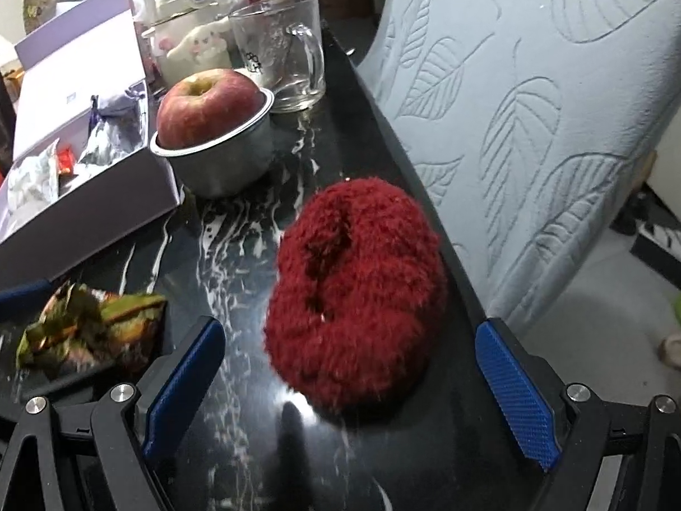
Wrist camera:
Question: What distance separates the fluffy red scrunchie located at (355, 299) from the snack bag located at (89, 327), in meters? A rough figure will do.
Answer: about 0.13 m

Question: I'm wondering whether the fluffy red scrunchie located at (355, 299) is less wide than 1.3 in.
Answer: no

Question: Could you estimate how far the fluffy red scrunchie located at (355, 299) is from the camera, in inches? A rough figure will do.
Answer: about 5 in

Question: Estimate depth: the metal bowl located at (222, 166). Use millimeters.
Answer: about 213 mm

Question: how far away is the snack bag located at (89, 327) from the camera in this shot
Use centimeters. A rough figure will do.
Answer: about 12 cm

